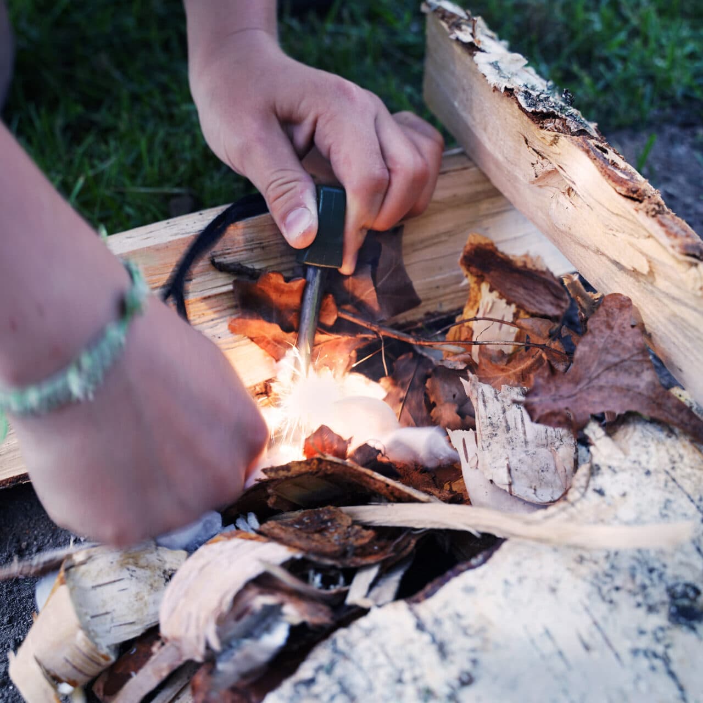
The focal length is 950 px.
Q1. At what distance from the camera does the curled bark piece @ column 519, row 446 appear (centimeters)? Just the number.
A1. 36.8

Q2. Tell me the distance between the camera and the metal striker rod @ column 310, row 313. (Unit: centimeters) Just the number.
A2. 41.8

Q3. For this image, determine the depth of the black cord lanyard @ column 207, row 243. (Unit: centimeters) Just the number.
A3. 43.6

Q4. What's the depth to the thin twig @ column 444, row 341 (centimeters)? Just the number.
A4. 41.2

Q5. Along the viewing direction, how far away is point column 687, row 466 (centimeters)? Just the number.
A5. 33.8

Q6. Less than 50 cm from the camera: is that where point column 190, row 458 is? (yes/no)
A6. Yes.

